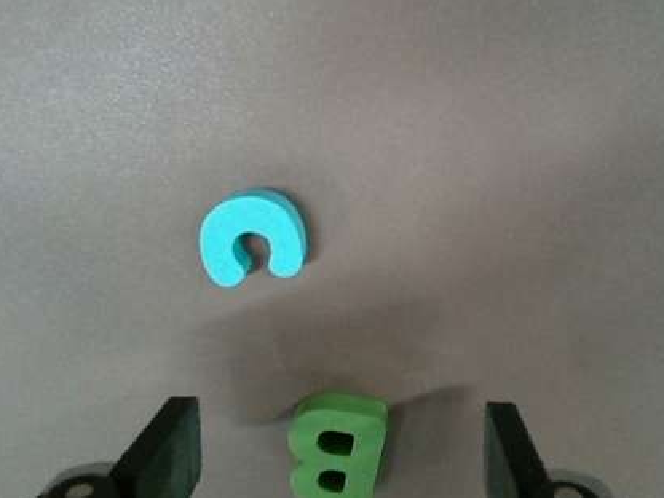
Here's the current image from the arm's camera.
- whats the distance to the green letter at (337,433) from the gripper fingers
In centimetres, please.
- 0.4 centimetres
